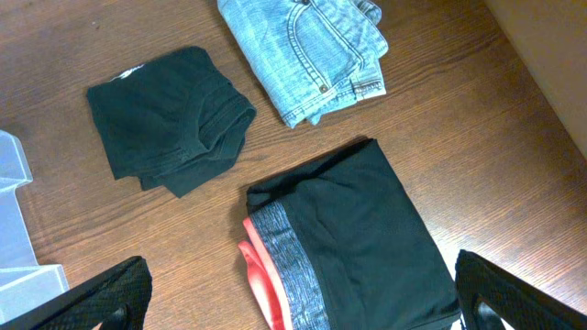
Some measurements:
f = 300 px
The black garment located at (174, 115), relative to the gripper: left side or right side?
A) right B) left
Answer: B
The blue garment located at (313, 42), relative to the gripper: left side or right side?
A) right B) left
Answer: A
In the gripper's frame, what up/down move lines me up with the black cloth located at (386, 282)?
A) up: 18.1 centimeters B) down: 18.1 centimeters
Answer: B
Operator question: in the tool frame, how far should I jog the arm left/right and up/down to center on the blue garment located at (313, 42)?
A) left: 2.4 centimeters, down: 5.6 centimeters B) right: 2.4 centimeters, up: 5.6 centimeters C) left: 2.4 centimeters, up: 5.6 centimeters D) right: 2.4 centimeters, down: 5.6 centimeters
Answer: B
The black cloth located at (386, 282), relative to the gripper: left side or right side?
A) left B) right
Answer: B
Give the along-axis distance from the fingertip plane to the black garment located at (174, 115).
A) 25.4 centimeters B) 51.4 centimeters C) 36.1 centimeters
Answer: A
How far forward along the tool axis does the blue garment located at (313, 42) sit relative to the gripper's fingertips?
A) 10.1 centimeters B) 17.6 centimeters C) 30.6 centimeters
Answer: C
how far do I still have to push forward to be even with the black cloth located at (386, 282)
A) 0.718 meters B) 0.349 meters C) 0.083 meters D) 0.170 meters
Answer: D
